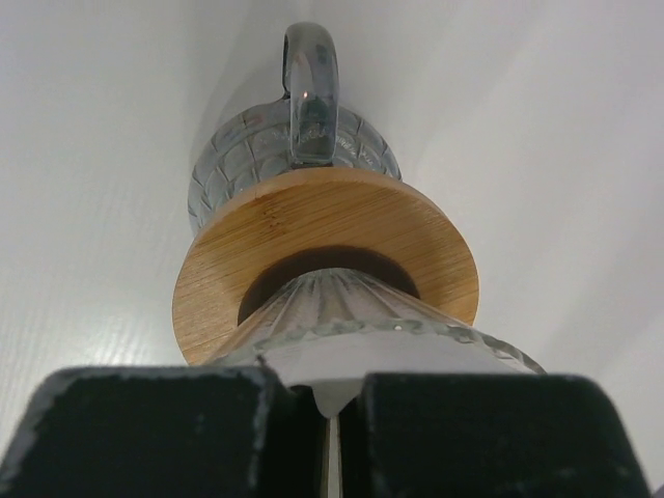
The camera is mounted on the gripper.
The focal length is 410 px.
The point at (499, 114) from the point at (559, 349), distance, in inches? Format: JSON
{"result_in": 7.4}
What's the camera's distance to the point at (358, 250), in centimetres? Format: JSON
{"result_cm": 11.9}
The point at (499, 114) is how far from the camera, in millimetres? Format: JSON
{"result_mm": 222}
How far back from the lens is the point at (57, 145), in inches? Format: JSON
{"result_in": 7.7}
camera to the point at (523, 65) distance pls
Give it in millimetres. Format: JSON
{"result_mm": 212}
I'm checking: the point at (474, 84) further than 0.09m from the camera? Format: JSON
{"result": true}
